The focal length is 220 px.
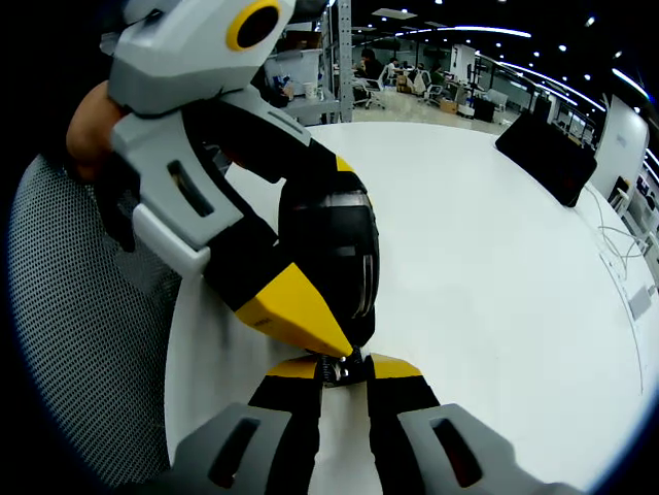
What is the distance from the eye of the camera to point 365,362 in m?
0.110

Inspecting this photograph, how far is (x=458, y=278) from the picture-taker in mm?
157

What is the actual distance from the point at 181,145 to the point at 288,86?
3.344 feet

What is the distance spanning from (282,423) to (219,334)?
10.7cm

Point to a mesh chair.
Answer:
(82,340)

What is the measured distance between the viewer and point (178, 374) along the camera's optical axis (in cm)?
11.0

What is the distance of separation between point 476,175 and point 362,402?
1.054ft

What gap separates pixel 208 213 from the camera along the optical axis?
6.7cm

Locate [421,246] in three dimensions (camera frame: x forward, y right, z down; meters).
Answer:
(0.180, 0.072, -0.006)

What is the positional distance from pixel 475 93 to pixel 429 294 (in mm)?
4892

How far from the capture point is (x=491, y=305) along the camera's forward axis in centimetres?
13.9

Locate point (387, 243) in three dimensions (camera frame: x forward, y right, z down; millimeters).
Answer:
(183, 42, -8)

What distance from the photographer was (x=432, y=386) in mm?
108

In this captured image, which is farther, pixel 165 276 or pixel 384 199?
pixel 384 199

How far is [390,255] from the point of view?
176mm

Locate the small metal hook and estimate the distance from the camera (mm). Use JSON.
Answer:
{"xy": [346, 368], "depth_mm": 109}

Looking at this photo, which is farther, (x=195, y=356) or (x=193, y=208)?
(x=195, y=356)

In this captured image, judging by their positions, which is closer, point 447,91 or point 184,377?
point 184,377

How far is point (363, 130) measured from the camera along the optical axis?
0.371m
